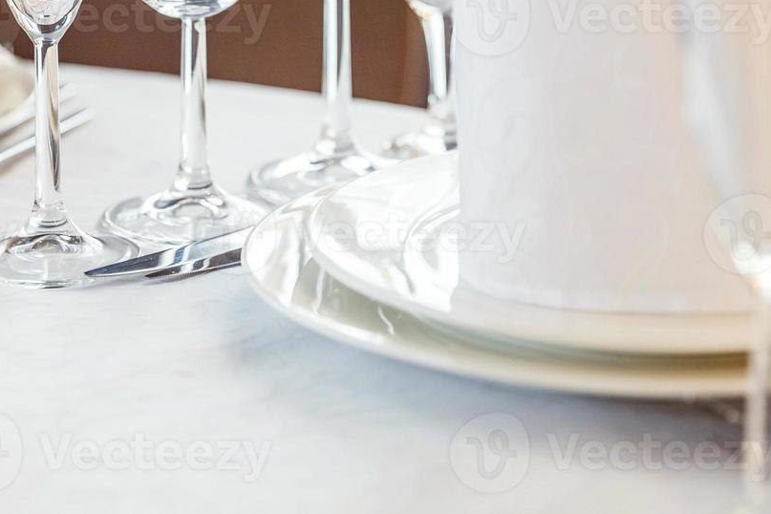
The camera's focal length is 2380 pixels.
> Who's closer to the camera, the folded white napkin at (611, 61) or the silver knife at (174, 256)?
folded white napkin
